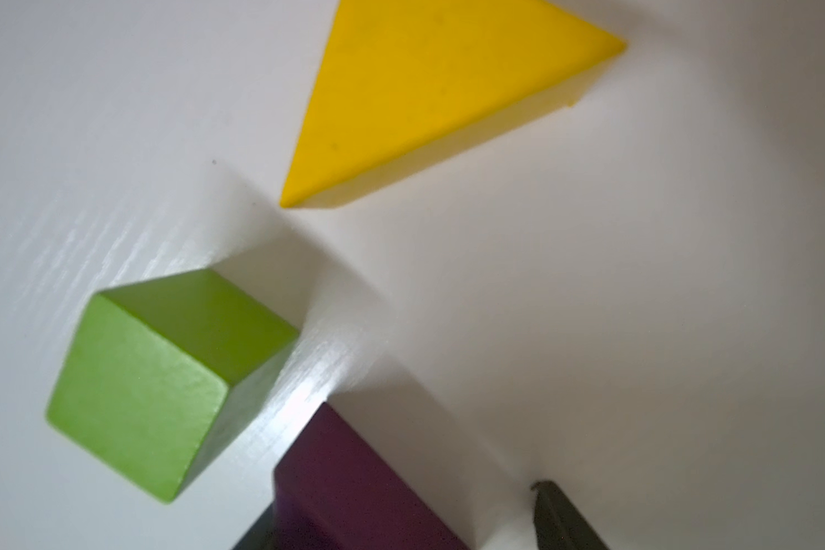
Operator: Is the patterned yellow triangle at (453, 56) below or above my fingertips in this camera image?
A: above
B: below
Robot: A
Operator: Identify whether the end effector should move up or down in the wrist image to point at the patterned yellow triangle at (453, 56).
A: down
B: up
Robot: B
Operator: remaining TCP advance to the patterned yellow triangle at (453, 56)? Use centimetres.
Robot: 0.6cm
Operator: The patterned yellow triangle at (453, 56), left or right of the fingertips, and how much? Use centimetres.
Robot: 0.6cm right
